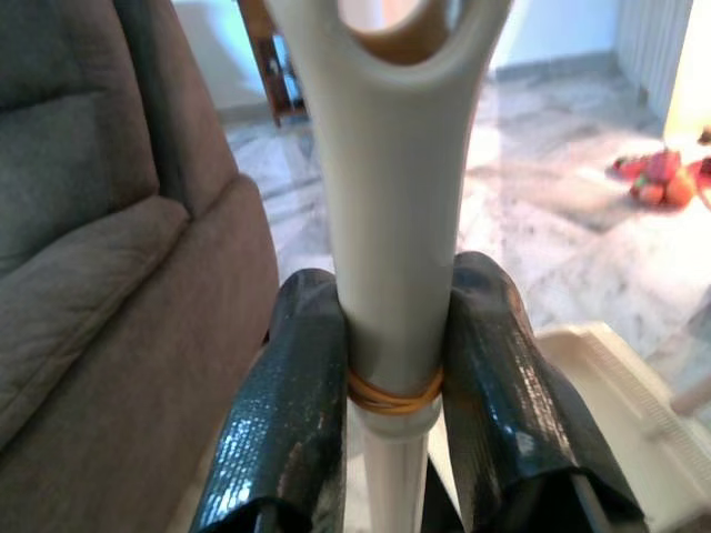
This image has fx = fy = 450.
i need the depth for the cream broom handle at (391,222)
Options: 1.2 inches | 0.6 inches | 2.7 inches
2.7 inches
What distance separates point (331,58) from the camera?
Options: 1.7 inches | 2.4 inches
2.4 inches
Point (216,370) vs point (397,347): how much deeper into the scene is the first?
Options: 31.6 inches | 67.4 inches | 14.8 inches
31.6 inches
